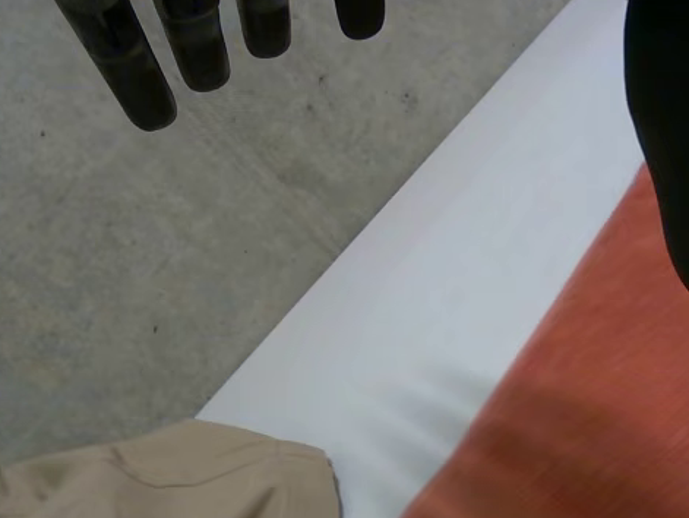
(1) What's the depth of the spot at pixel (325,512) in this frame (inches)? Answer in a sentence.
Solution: The spot at pixel (325,512) appears at a camera distance of 12 inches.
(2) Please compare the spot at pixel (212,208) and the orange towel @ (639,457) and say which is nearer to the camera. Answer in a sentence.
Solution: From the camera's viewpoint, the closer of the spot at pixel (212,208) and the orange towel @ (639,457) is the orange towel @ (639,457).
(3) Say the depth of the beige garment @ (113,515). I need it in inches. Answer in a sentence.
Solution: From the lens, the beige garment @ (113,515) is about 11 inches away.
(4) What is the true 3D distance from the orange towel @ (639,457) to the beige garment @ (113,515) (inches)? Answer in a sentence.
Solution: From the orange towel @ (639,457) to the beige garment @ (113,515) it is 10 inches.
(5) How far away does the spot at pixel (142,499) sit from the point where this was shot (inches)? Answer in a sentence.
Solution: The camera sees the spot at pixel (142,499) at a depth of 12 inches.
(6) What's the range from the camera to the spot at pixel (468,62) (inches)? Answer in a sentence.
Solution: Along the camera's viewing axis, the spot at pixel (468,62) is 31 inches out.
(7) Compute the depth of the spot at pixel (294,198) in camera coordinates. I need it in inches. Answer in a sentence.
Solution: Measured from the camera, the spot at pixel (294,198) is 27 inches away.
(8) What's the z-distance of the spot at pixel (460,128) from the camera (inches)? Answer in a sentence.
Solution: From the lens, the spot at pixel (460,128) is about 30 inches away.
